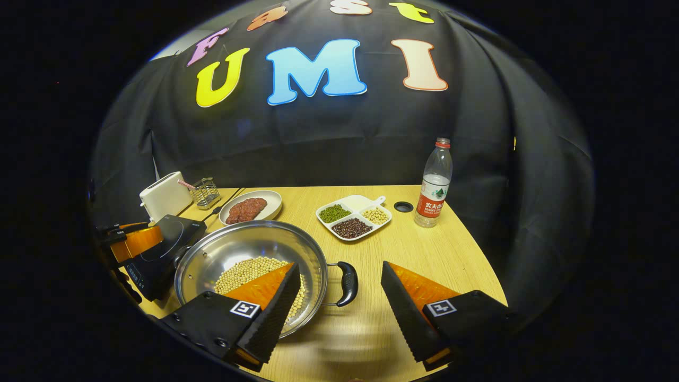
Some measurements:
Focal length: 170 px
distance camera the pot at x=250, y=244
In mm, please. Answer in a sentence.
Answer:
The pot at x=250, y=244 appears at a camera distance of 314 millimeters.
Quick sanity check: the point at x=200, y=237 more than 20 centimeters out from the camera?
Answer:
yes
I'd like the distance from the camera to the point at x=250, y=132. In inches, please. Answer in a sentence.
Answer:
From where the picture was taken, the point at x=250, y=132 is about 22.8 inches away.
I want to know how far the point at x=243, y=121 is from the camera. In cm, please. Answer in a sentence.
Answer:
Measured from the camera, the point at x=243, y=121 is 55.4 centimeters away.
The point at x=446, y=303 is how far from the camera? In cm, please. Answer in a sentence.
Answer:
The point at x=446, y=303 lies at roughly 6.2 centimeters from the camera.
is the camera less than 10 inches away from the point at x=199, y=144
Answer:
no
